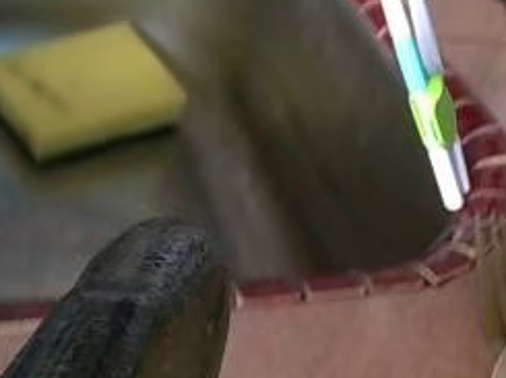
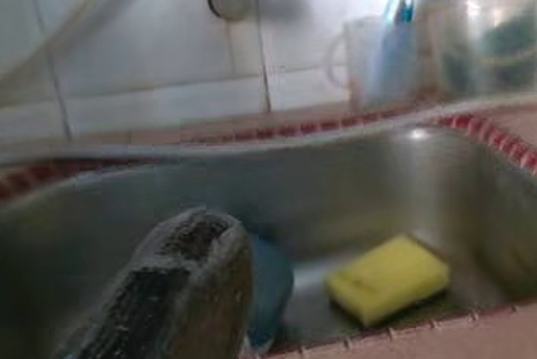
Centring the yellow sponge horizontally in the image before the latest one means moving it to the right.
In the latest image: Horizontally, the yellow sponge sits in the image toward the right.
